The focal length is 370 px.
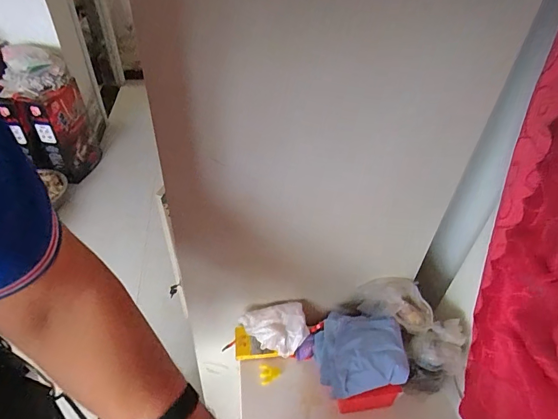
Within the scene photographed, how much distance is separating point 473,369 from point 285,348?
28.6cm

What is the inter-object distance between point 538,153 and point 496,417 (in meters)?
0.36

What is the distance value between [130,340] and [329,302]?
0.40 m

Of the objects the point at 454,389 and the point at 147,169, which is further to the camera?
the point at 454,389

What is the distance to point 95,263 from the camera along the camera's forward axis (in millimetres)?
326

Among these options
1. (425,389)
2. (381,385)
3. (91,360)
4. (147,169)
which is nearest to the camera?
(91,360)

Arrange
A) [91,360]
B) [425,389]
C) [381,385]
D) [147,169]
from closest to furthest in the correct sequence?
[91,360] < [147,169] < [381,385] < [425,389]

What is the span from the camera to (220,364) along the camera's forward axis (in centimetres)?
78.9

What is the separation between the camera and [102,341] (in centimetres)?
31.8

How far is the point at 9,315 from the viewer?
285 millimetres

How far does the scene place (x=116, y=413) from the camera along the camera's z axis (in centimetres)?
33.7

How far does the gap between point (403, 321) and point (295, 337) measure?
18.5 cm

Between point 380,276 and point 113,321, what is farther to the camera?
point 380,276

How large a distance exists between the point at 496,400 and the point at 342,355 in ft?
0.70

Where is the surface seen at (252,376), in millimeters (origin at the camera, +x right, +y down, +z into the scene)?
(-46, 287, 635)

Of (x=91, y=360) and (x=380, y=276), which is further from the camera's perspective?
(x=380, y=276)

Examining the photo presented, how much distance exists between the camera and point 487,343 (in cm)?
51.7

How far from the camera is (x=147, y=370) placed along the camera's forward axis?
341 millimetres

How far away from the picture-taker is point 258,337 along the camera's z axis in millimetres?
639

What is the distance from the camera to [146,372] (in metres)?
0.34

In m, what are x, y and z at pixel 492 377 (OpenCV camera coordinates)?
(0.295, 0.232, 0.510)

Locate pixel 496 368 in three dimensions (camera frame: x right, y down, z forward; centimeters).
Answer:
(29.9, 21.9, 50.8)

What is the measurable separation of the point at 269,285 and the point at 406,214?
25.8 cm
